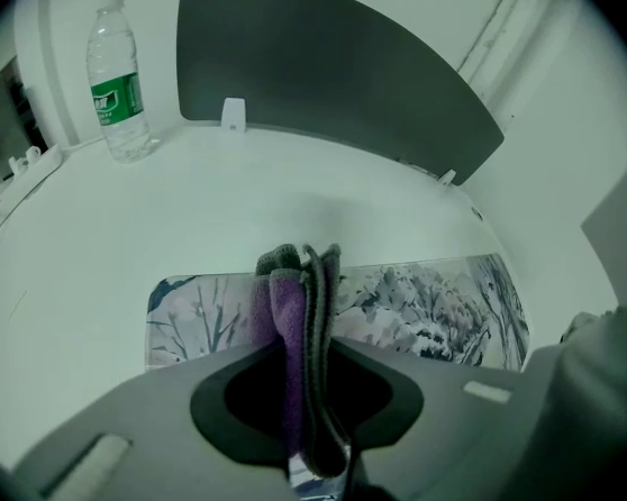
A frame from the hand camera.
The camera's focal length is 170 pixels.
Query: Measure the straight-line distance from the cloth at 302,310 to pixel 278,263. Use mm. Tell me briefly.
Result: From the cloth at 302,310 to pixel 278,263 it is 35 millimetres.
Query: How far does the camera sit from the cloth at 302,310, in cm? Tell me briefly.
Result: The distance from the camera to the cloth at 302,310 is 9 centimetres.
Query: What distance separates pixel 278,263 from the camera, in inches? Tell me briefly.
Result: Pixel 278,263 appears at a camera distance of 4 inches.
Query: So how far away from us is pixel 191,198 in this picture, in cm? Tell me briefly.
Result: Pixel 191,198 has a depth from the camera of 15 centimetres.
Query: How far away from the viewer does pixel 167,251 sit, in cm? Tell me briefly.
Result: Relative to the camera, pixel 167,251 sits at a depth of 12 centimetres.
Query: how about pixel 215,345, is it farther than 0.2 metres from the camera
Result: no
